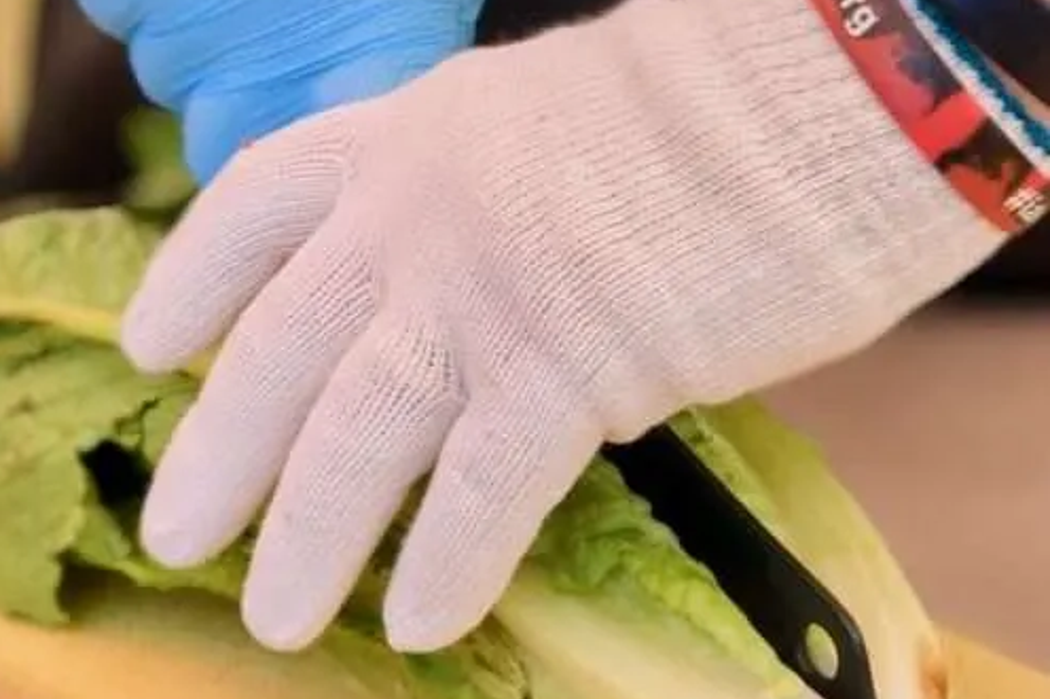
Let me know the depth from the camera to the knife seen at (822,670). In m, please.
Approx. 0.702 m
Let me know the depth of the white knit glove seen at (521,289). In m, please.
Approx. 0.688 m
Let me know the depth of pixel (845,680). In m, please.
Approx. 0.694 m
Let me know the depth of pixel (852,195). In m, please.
Approx. 0.676 m
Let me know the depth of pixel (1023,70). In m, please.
Approx. 0.664 m
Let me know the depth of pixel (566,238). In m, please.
Approx. 0.684 m
